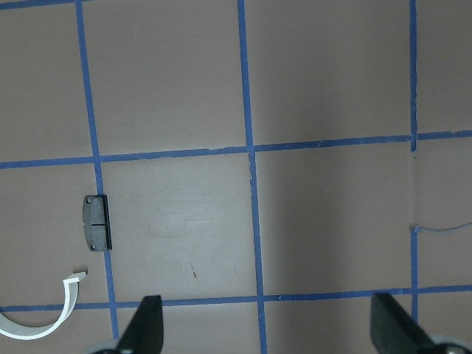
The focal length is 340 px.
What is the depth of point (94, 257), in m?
0.546
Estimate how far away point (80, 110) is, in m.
0.519
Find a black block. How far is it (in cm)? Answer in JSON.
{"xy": [97, 222], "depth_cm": 53.2}
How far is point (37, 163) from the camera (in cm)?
53.1
